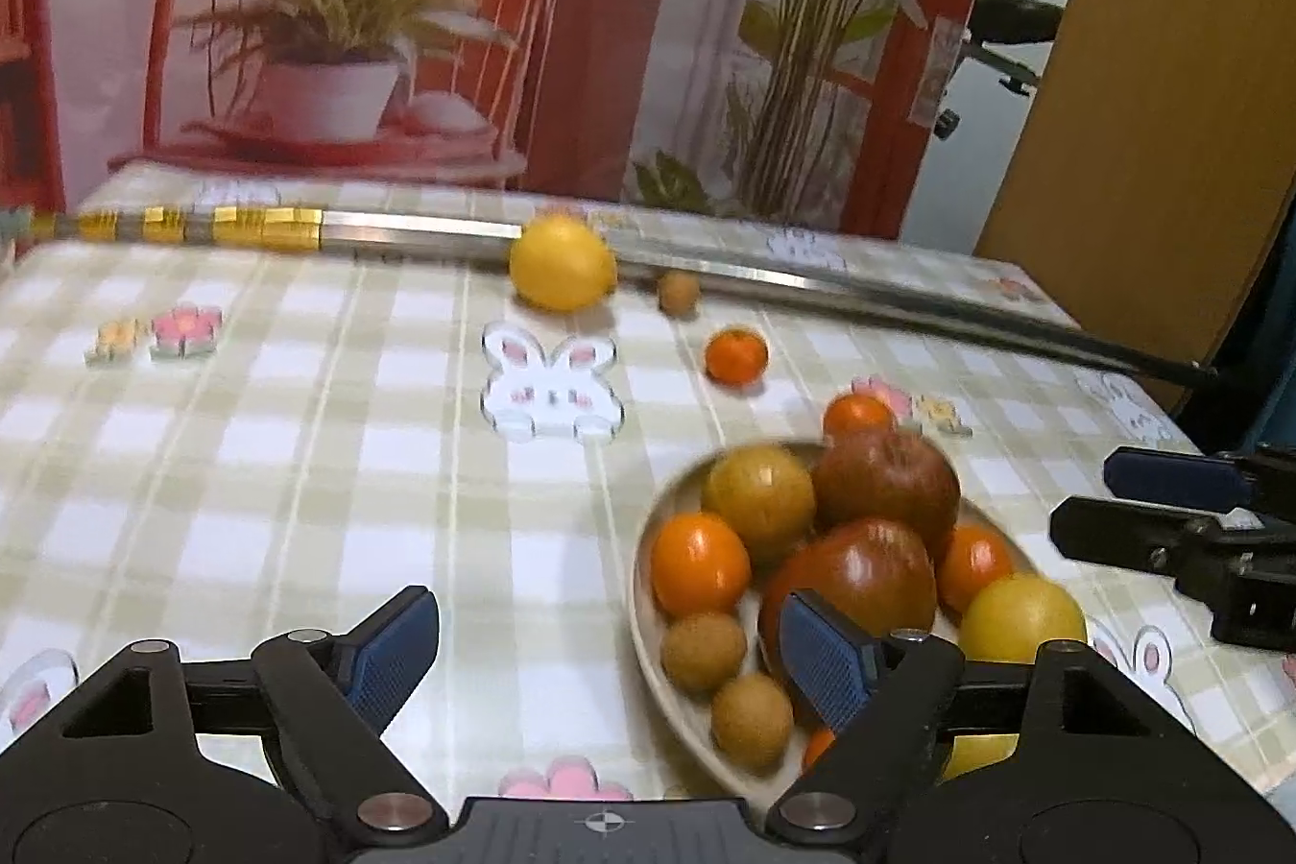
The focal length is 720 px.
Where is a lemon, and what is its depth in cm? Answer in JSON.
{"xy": [559, 263], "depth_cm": 38.7}
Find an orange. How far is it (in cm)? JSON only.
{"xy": [697, 553], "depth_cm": 24.0}
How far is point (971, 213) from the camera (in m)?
1.13
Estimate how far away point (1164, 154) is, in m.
0.52
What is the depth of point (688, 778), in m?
0.21
